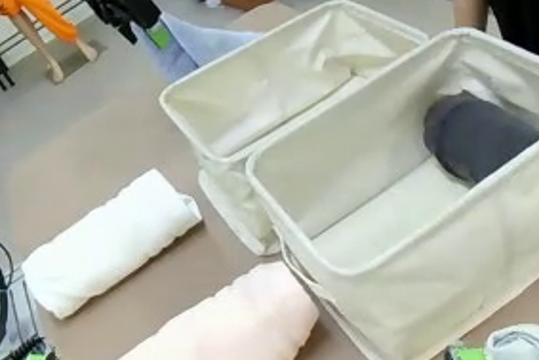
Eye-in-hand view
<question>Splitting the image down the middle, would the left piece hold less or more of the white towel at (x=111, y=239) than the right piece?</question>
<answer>more</answer>
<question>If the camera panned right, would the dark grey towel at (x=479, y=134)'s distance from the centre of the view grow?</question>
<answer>no</answer>
